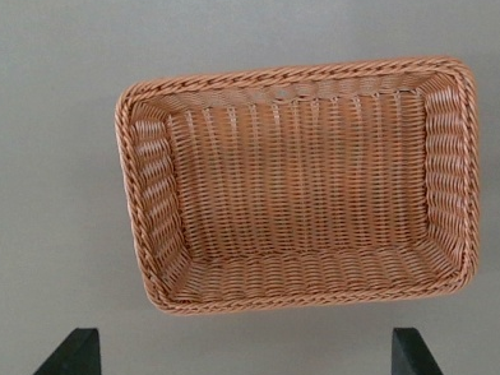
Where does the brown basket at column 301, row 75 lie vertically with respect to the gripper's line of approach, according to the wrist camera? Use centimetres. Number only. Count up as positive. 10.7
Is the brown basket on the left or right of the gripper as seen in the photo? right
Tell me the along-axis distance from the gripper's tips to the brown basket. Use centimetres. Number only. 30.6
